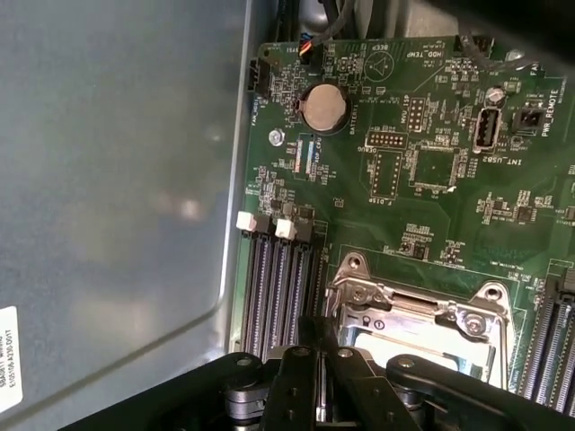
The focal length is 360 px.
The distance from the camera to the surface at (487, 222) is 13.6 centimetres.
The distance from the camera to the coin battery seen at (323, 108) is 15.2 centimetres.
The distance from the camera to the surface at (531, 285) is 13.1 centimetres.
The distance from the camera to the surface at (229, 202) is 17.7 centimetres.
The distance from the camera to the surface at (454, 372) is 10.1 centimetres.
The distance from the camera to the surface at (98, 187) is 11.1 centimetres.
